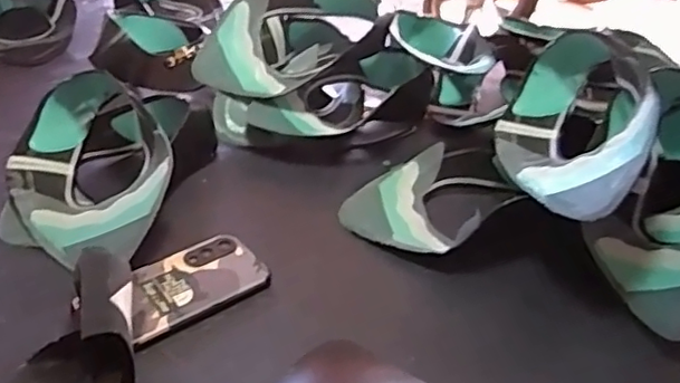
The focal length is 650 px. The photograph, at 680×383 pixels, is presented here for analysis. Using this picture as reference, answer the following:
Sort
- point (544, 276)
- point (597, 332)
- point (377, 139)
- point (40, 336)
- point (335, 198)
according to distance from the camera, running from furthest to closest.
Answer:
1. point (377, 139)
2. point (335, 198)
3. point (544, 276)
4. point (597, 332)
5. point (40, 336)

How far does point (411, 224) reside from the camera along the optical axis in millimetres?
671

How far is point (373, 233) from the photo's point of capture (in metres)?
0.652

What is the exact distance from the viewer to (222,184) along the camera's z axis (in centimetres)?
70.2

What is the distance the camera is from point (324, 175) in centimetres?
73.4

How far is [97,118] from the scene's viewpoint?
0.728m

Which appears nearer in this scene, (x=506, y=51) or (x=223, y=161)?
(x=223, y=161)

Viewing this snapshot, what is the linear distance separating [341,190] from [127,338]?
313 mm

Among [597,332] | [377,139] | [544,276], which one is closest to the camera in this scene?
[597,332]

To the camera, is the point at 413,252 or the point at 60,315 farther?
the point at 413,252

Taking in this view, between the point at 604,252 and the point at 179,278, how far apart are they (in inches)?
15.82

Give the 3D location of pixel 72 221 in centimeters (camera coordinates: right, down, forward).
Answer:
(-25.9, 2.9, 60.6)

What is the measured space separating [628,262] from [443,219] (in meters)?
0.180

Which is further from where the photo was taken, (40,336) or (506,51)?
(506,51)

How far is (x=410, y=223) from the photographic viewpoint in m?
0.673

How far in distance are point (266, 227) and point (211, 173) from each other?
11.1 centimetres

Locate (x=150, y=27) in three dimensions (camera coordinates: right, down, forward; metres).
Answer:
(-0.283, -0.245, 0.943)

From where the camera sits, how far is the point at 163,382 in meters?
0.487

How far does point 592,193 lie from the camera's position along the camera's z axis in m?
0.588

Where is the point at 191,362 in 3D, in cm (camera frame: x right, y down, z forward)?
(-11.8, 13.6, 50.7)

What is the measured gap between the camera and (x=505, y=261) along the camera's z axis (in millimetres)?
659

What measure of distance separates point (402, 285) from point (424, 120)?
33.0 centimetres

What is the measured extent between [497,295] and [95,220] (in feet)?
1.239
